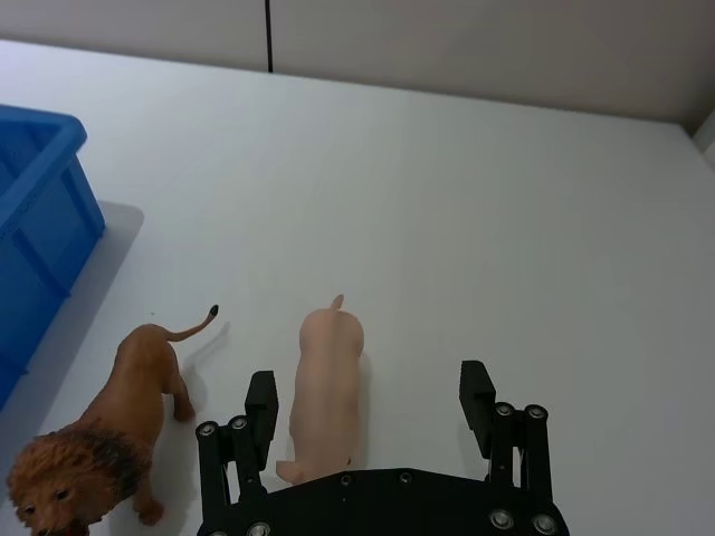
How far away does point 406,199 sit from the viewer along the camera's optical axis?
1.088 feet

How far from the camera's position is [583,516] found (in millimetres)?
200

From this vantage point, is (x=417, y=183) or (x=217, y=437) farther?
(x=417, y=183)

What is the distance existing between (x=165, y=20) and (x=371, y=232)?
303mm

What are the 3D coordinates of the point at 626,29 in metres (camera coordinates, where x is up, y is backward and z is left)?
(0.211, -0.384, -0.239)

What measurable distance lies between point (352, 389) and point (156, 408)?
8.0cm

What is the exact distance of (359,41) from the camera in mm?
412

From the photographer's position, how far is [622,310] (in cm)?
28.1

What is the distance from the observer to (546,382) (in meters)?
0.24

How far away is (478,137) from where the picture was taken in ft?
1.29

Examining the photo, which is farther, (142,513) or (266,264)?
(266,264)

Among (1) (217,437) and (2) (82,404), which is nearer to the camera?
(1) (217,437)

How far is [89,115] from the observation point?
0.36 m

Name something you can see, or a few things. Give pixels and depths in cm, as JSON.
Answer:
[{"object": "pink pig doll", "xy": [326, 379], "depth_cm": 18.8}]

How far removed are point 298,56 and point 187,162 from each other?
0.17 meters

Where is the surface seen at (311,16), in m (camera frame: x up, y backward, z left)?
(0.231, -0.399, 0.040)

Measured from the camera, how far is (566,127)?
16.49 inches

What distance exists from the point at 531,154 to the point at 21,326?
15.10 inches
